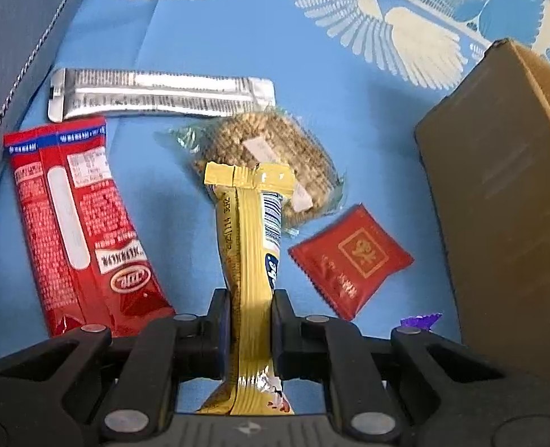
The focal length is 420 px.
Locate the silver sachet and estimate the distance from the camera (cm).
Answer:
(160, 95), 26.3 cm

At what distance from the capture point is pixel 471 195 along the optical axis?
297 mm

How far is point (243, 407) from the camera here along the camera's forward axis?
132mm

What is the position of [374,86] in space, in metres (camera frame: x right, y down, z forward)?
(0.098, -0.132, 0.386)

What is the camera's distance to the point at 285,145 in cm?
26.2

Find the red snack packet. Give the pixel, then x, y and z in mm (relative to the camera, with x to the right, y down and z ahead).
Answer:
[78, 217], at (-103, -2, 203)

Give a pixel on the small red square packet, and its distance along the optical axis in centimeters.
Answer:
(352, 259), 26.2 centimeters

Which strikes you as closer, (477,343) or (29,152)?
(29,152)

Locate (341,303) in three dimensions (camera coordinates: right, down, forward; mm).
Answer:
(40, 48, 248)

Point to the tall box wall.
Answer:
(513, 217)

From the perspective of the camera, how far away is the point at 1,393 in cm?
5.9

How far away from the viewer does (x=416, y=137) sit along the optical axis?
37.1 centimetres

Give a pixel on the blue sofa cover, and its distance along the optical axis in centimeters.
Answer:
[174, 8], 33.3 centimeters

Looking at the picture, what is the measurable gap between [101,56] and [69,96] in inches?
2.41

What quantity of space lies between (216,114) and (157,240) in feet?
0.33

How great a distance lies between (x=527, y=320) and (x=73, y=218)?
10.92 inches

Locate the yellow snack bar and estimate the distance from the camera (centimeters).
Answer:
(250, 239), 15.6 centimeters

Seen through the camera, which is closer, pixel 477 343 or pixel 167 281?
pixel 167 281

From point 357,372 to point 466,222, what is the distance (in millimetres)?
256

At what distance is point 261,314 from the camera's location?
0.465ft

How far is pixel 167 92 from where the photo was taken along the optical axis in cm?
26.6

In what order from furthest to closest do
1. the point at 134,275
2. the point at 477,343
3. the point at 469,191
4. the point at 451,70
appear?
the point at 451,70, the point at 469,191, the point at 477,343, the point at 134,275

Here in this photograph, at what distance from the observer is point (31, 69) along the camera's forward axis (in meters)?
0.22
